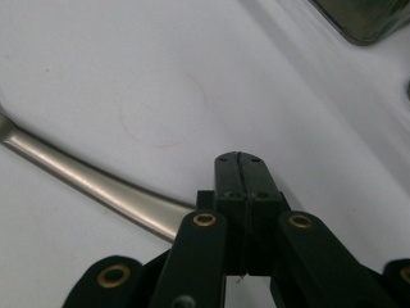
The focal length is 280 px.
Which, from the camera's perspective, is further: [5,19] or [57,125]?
[5,19]

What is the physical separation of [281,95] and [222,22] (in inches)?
1.95

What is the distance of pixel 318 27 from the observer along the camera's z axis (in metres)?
0.137

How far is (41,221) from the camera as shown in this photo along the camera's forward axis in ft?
0.370

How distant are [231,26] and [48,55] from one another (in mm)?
92

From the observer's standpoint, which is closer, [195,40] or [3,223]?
[3,223]

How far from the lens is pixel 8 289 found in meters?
0.105

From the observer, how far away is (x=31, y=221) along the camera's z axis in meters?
0.113

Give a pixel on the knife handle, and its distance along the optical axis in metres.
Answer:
(83,179), 0.113 metres

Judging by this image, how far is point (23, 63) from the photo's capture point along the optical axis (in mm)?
137

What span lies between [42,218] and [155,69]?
8.1cm

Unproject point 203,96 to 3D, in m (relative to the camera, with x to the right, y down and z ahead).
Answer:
(-0.001, -0.026, 0.127)

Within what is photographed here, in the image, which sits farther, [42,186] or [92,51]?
[92,51]

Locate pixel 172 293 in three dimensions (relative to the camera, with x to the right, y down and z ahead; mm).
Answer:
(-6, 24, 47)

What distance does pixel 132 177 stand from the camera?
0.117 m

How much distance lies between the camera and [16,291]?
105mm

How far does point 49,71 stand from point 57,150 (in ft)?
0.147

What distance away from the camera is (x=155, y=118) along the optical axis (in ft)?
0.409
